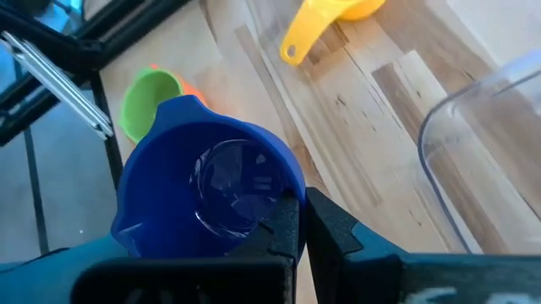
Between pixel <474, 182> and pixel <364, 39>, the object deeper in the scene is pixel <364, 39>.
Between the purple measuring cup seen at <207, 186> and pixel <354, 183>, the object deeper in the scene is pixel <354, 183>.
Between pixel <522, 226> and pixel <301, 84>, the object deeper in the scene is pixel <301, 84>.
The distance from the camera to pixel <128, 244> comes out to 11.1 cm.
Pixel <140, 216> sits 11.9 cm from the camera.
The purple measuring cup seen at <207, 186> and pixel <522, 226> sit about 23.5 cm from each other.
